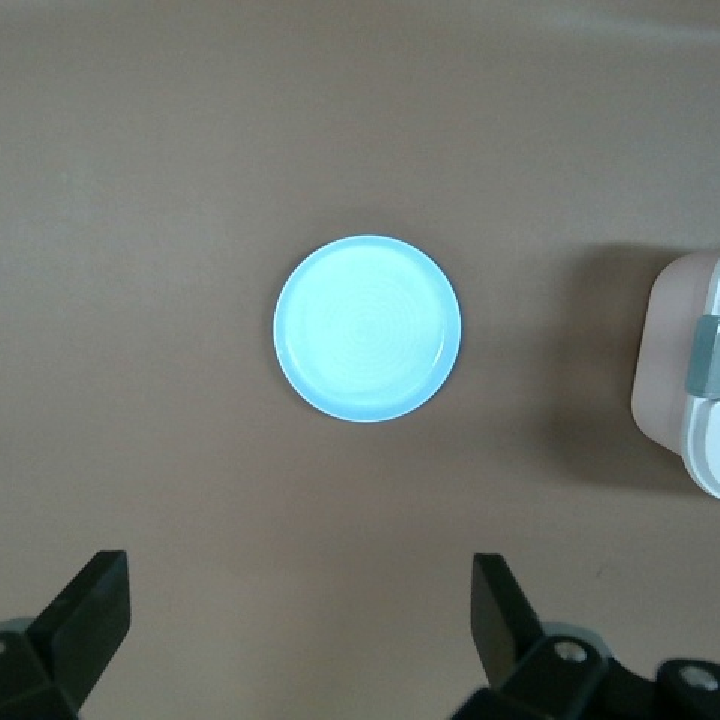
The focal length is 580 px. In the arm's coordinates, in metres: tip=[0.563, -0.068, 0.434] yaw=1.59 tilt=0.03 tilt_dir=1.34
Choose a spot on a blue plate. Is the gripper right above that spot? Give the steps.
Blue plate: at (366, 314)
Going straight down, the gripper lands at: (313, 387)
Error right in the image ≈ 0.055 m
Error up in the image ≈ 0.072 m
Image right, in the arm's axes = (cos(yaw), sin(yaw)) = (cos(1.59), sin(1.59)) = (-0.019, 1.000)
Image up, in the arm's axes = (-sin(yaw), cos(yaw)) = (-1.000, -0.019)
Move = error right × image right + error up × image up = 0.055 × (-0.019, 1.000) + 0.072 × (-1.000, -0.019) = (-0.073, 0.054) m
New position = tip + move = (0.563, -0.068) + (-0.073, 0.054) = (0.490, -0.014) m
Length of the move = √((-0.073)² + 0.054²) = 0.091 m
Lined up (within 0.02 m)? 0.091 ≥ 0.02, so no
